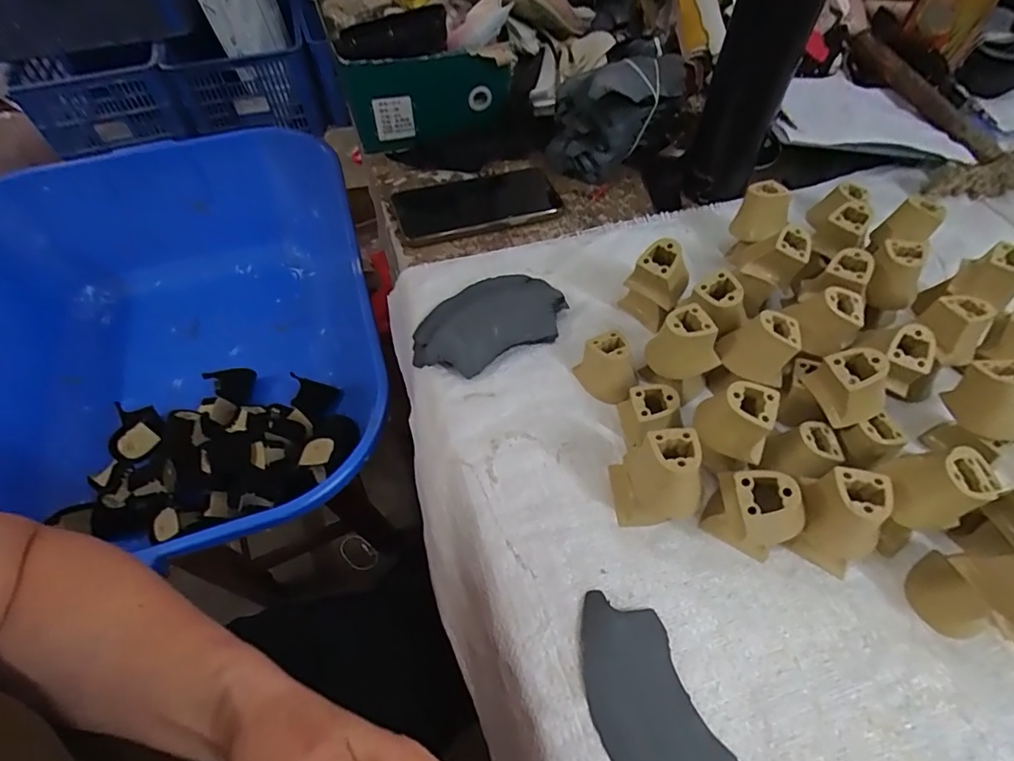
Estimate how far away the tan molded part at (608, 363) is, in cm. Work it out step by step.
Opposite edges: (589, 339), (620, 402)
Real span ≈ 5.3 cm
Span in the image = √((620 − 589)² + (402 − 339)²) = 70 px
Focal length ≈ 520 px
Distance = focal length × real span / span in the image = 520 × 5.3 / 70 = 39.4 cm
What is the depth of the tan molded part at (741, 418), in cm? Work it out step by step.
Opposite edges: (692, 421), (776, 421)
Real span ≈ 5.3 cm
Span in the image = 776 − 692 = 84 px
Distance = focal length × real span / span in the image = 520 × 5.3 / 84 = 32.8 cm
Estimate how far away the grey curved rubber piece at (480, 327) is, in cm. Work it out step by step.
Opposite edges: (412, 362), (563, 294)
Real span ≈ 13.6 cm
Span in the image = √((563 − 412)² + (362 − 294)²) = 166 px
Distance = focal length × real span / span in the image = 520 × 13.6 / 166 = 42.6 cm
